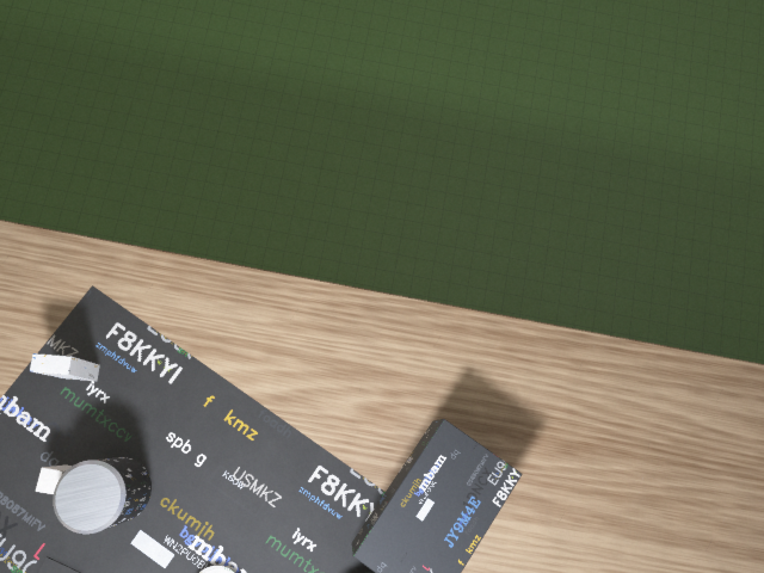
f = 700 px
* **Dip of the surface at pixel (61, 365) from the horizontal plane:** 0 deg
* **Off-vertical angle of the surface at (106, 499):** 90 deg
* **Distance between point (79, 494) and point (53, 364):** 14.4 centimetres
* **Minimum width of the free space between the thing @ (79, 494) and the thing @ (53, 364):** 9.6 centimetres
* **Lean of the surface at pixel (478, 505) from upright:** 90 deg
